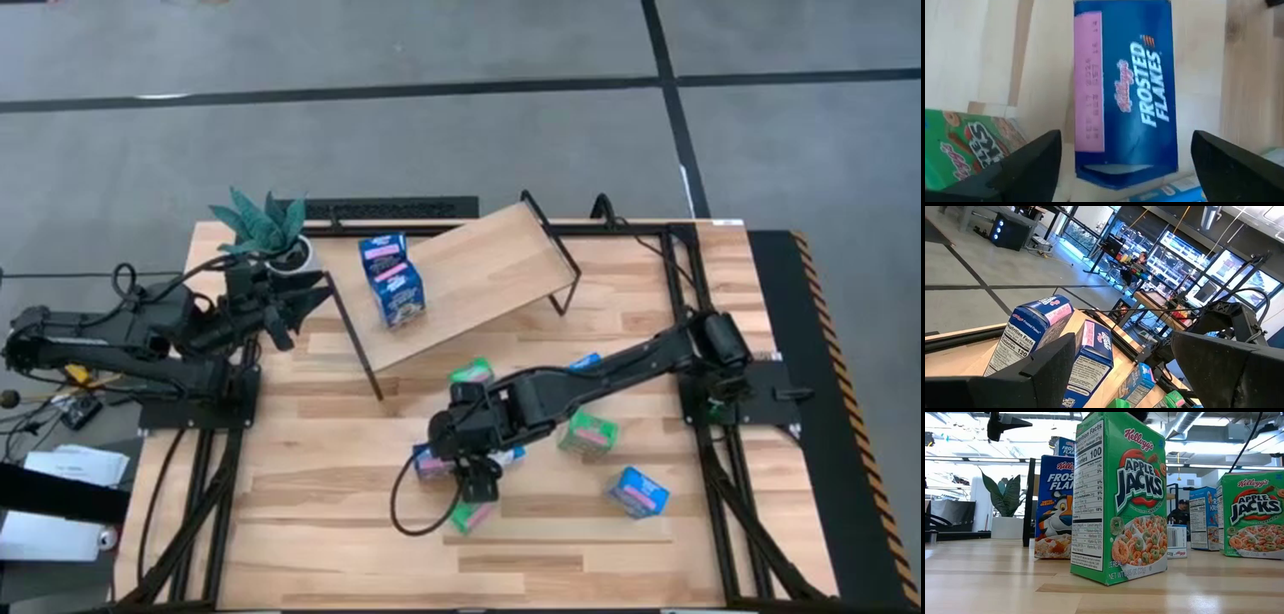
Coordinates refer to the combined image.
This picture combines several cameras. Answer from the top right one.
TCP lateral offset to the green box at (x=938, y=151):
8.1 cm left
